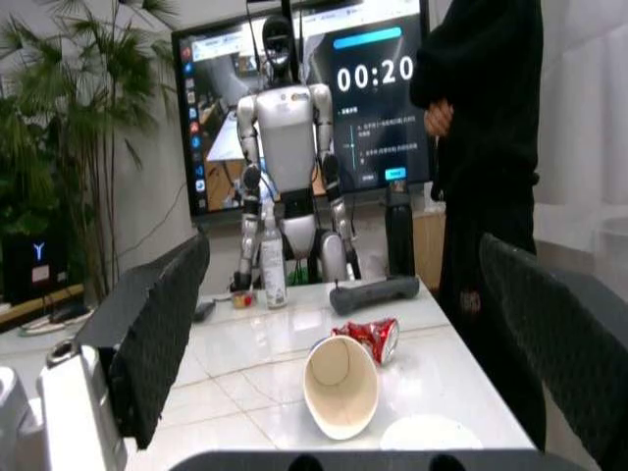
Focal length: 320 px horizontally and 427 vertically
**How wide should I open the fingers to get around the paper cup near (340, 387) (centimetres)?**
About 8.9 cm.

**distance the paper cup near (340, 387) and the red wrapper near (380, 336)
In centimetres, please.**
About 12.3 cm.

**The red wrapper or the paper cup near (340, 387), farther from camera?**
The red wrapper.

